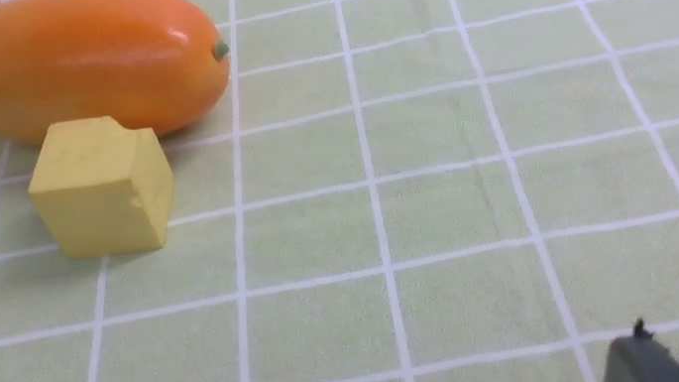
which nearer the point at (307,378) vs the point at (276,73): The point at (307,378).
camera proximity the point at (632,374) vs the point at (608,298): The point at (632,374).
Distance (the point at (454,170), the point at (307,378)): 93 millimetres.
deeper object, the point at (324,14) vs the point at (589,158): The point at (324,14).
3D distance between the point at (632,374) and the point at (324,14): 311 millimetres.
